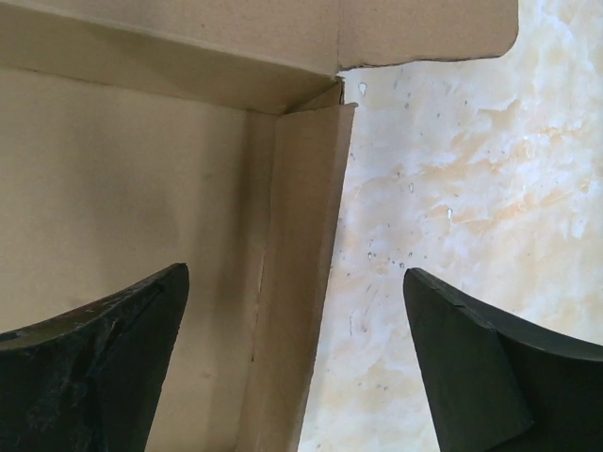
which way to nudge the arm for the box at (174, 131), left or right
left
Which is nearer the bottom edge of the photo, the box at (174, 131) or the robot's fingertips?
the robot's fingertips
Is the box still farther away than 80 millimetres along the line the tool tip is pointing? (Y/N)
N
